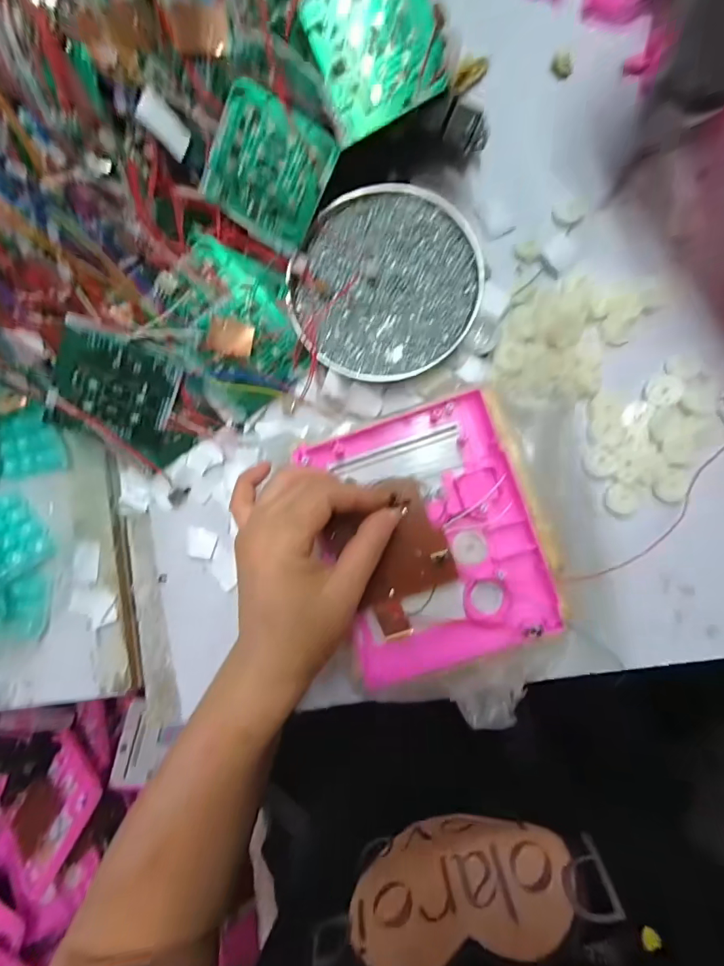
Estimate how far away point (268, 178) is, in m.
0.279
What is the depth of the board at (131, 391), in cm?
30.0
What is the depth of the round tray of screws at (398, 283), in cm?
31.2
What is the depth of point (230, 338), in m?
0.302
